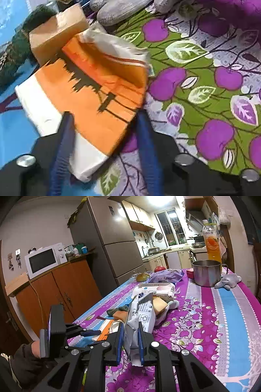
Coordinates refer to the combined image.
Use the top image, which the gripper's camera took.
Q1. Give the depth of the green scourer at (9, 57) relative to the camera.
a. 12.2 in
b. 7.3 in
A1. b. 7.3 in

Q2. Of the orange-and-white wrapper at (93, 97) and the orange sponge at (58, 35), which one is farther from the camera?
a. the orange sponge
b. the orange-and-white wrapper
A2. a. the orange sponge

